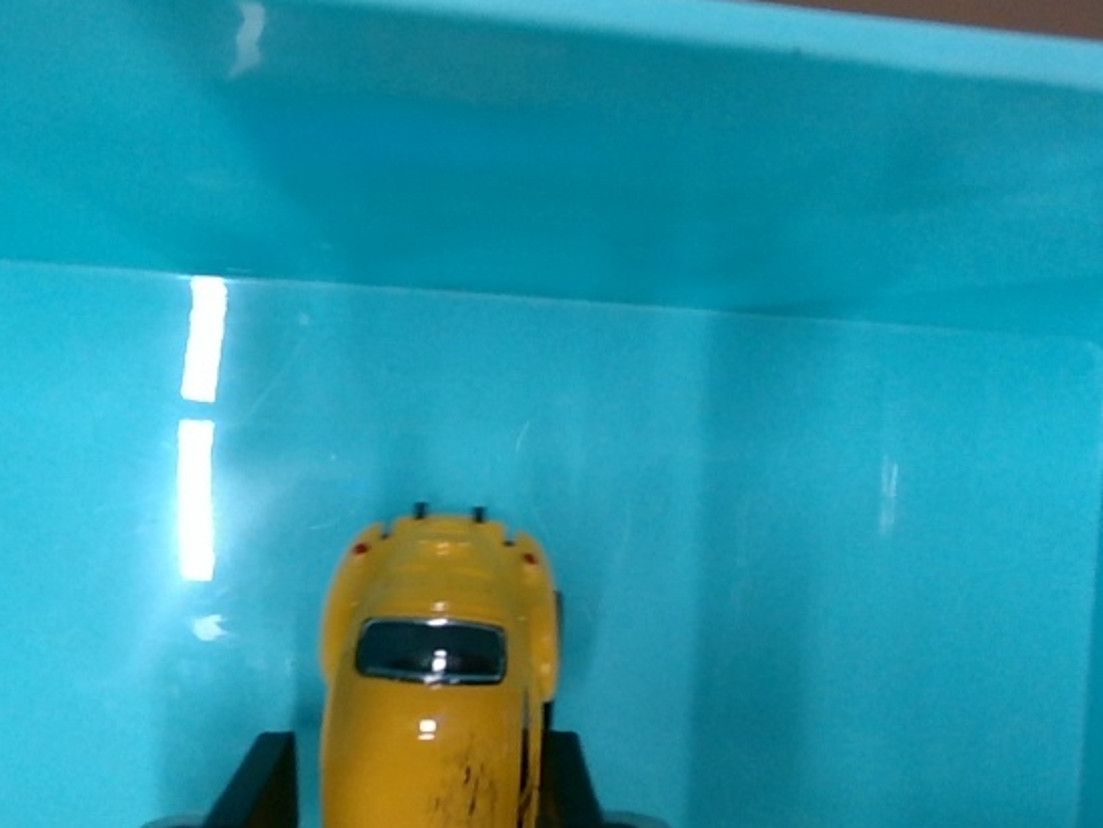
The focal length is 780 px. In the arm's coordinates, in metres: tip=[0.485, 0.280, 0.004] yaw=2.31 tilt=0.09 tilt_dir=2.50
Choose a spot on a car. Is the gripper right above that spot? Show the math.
Car: pixel (430, 692)
Going straight down, the gripper lands at: (417, 771)
Error right in the image ≈ 0.002 m
Error up in the image ≈ 0.027 m
Image right, in the arm's axes = (cos(yaw), sin(yaw)) = (cos(2.31), sin(2.31)) = (-0.674, 0.739)
Image up, in the arm's axes = (-sin(yaw), cos(yaw)) = (-0.739, -0.674)
Move = error right * image right + error up * image up = 0.002 * (-0.674, 0.739) + 0.027 * (-0.739, -0.674) = (-0.021, -0.017) m
Target = tip + move = (0.485, 0.280) + (-0.021, -0.017) = (0.464, 0.263) m
Distance to move = sqrt((-0.021)^2 + (-0.017)^2) = 0.027 m
Lined up (within 0.02 m)? 0.027 >= 0.02, so no
